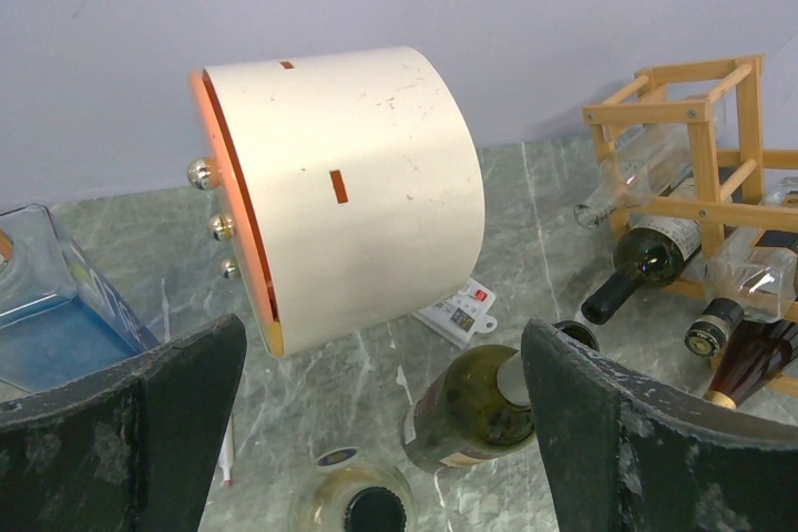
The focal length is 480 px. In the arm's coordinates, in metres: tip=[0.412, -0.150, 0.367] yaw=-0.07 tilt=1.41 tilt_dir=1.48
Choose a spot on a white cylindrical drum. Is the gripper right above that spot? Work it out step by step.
White cylindrical drum: pixel (341, 171)
Where the gripper would land: (325, 471)
Gap right in the image ≈ -0.016 m, after correcting for the viewing angle (in raw pixels, the point is right of the landing spot)
Gap up in the image ≈ 0.152 m
Image right, in the arm's axes = (cos(yaw), sin(yaw)) = (cos(-0.07), sin(-0.07)) = (0.998, -0.070)
Image up, in the arm's axes = (-sin(yaw), cos(yaw)) = (0.070, 0.998)
Move = gap right · image right + gap up · image up = -0.016 · (0.998, -0.070) + 0.152 · (0.070, 0.998) = (-0.005, 0.153) m
New position = tip + move = (0.412, -0.150) + (-0.005, 0.153) = (0.407, 0.003) m
Length of the move = √((-0.005)² + 0.153²) = 0.153 m
Lined up (within 0.02 m)? 0.153 ≥ 0.02, so no
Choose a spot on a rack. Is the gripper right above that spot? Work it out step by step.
Rack: pixel (638, 104)
Where the gripper would land: (325, 471)
Gap right in the image ≈ 0.265 m
Gap up in the image ≈ 0.317 m
Image right, in the arm's axes = (cos(yaw), sin(yaw)) = (cos(-0.07), sin(-0.07)) = (0.998, -0.070)
Image up, in the arm's axes = (-sin(yaw), cos(yaw)) = (0.070, 0.998)
Move = gap right · image right + gap up · image up = 0.265 · (0.998, -0.070) + 0.317 · (0.070, 0.998) = (0.287, 0.298) m
New position = tip + move = (0.412, -0.150) + (0.287, 0.298) = (0.699, 0.148) m
Length of the move = √(0.287² + 0.298²) = 0.414 m
Lined up (within 0.02 m)? 0.414 ≥ 0.02, so no
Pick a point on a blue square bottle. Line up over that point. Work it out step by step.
Blue square bottle: pixel (41, 326)
Where the gripper would land: (325, 471)
Gap right in the image ≈ -0.148 m
Gap up in the image ≈ 0.027 m
Image right, in the arm's axes = (cos(yaw), sin(yaw)) = (cos(-0.07), sin(-0.07)) = (0.998, -0.070)
Image up, in the arm's axes = (-sin(yaw), cos(yaw)) = (0.070, 0.998)
Move = gap right · image right + gap up · image up = -0.148 · (0.998, -0.070) + 0.027 · (0.070, 0.998) = (-0.146, 0.037) m
New position = tip + move = (0.412, -0.150) + (-0.146, 0.037) = (0.266, -0.113) m
Length of the move = √((-0.146)² + 0.037²) = 0.151 m
Lined up already (within 0.02 m)? 0.151 ≥ 0.02, so no
